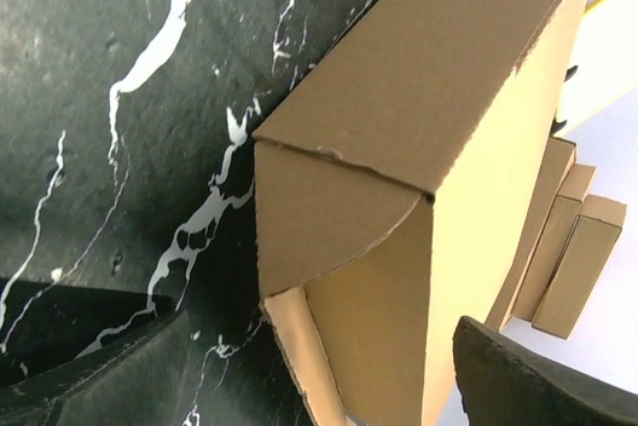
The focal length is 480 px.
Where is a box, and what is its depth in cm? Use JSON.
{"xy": [568, 202], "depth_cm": 59.4}
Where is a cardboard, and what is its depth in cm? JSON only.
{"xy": [603, 214], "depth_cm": 59.4}
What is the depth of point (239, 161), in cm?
14.8
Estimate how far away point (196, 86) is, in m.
0.122
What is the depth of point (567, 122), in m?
0.627
